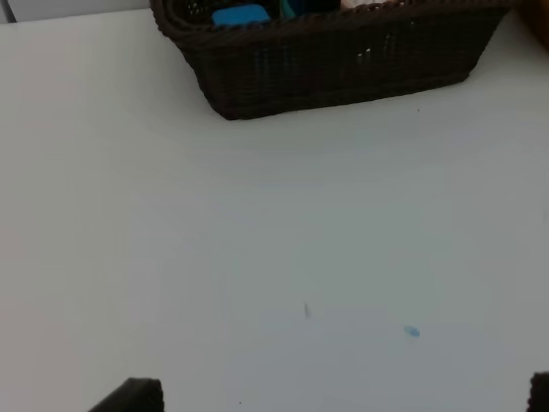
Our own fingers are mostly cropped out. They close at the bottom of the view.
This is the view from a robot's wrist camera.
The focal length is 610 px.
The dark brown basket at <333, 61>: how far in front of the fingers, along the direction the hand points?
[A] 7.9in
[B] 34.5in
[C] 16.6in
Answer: [C] 16.6in
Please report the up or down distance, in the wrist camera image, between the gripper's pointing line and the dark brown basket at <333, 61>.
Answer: up: 0.7in
